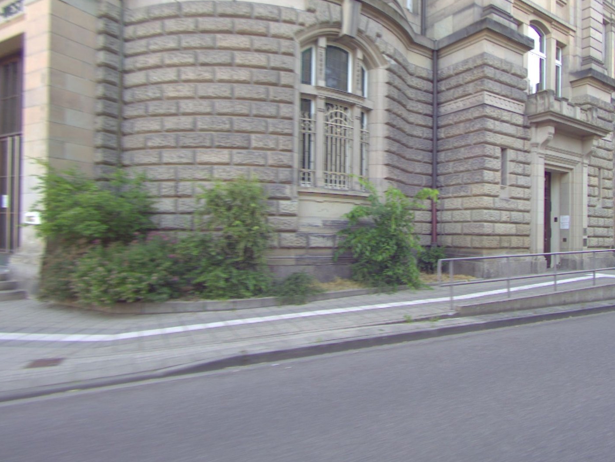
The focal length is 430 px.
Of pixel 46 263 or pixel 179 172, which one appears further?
pixel 179 172

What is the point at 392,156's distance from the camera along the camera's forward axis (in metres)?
11.3

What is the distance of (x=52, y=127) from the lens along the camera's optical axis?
9.08 metres

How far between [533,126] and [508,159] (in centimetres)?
149

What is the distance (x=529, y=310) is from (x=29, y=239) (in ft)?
32.3

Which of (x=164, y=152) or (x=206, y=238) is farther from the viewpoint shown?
(x=164, y=152)

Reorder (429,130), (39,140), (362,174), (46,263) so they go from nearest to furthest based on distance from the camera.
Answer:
1. (46,263)
2. (39,140)
3. (362,174)
4. (429,130)

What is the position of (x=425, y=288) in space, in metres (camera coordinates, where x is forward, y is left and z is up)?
(9.35, -2.62, -1.23)

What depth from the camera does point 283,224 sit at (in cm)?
954

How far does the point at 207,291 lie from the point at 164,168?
310cm

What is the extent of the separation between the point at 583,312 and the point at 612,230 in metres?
12.7

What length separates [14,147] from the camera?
10.9m

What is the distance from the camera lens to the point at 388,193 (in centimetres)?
1104

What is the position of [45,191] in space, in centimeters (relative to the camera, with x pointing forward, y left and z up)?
(849, 489, 71)

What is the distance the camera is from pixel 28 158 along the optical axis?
9213 millimetres

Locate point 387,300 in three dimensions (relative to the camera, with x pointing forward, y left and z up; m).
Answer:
(8.07, -1.53, -1.26)

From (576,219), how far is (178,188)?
12627 mm

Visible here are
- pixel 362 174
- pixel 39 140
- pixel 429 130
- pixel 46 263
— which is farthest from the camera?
pixel 429 130

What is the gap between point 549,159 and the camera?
42.7 feet

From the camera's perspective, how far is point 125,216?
28.7ft

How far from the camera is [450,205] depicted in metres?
12.1

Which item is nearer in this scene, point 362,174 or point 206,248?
point 206,248

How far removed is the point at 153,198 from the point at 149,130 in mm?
1488
